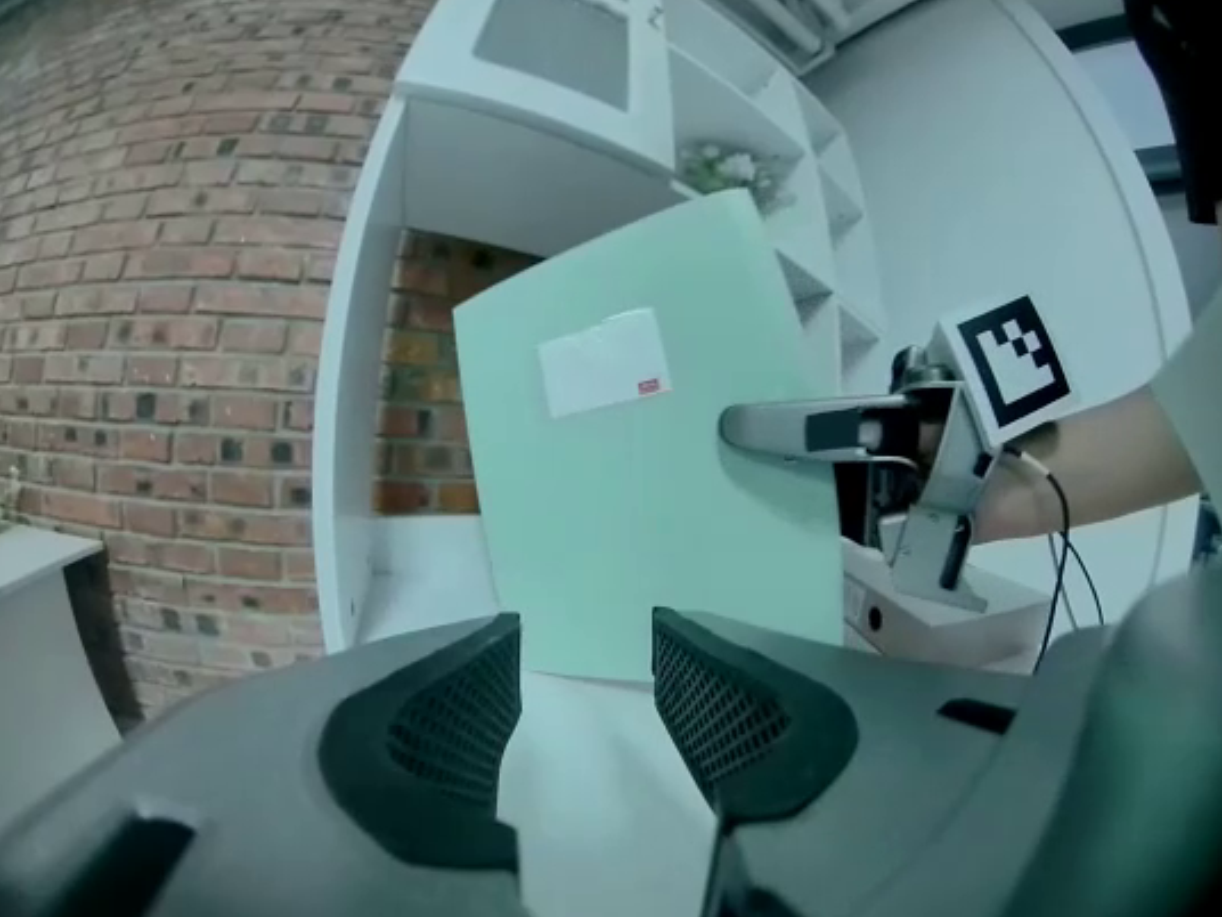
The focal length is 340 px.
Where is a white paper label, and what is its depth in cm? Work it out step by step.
Location: (607, 363)
Opposite edges: (592, 327), (612, 404)
Span in the image = √((612 − 592)² + (404 − 327)²) = 80 px
True span ≈ 5.5 cm
Depth = focal length × true span ÷ span in the image = 340 × 5.5 ÷ 80 = 23.4 cm
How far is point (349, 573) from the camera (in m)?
0.269
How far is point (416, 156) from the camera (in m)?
0.293
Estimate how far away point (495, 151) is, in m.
0.297
